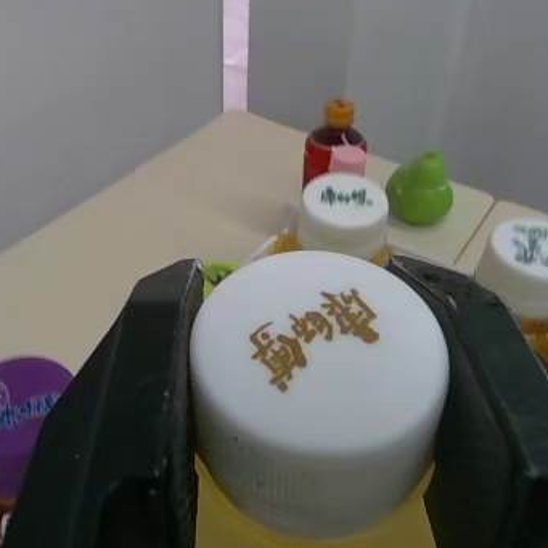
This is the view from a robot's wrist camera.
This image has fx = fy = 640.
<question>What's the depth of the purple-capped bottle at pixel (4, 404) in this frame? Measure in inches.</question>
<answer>6.1</answer>
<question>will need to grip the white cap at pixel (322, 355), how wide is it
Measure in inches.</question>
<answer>1.1</answer>
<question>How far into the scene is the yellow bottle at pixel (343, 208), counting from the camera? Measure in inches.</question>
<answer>9.1</answer>
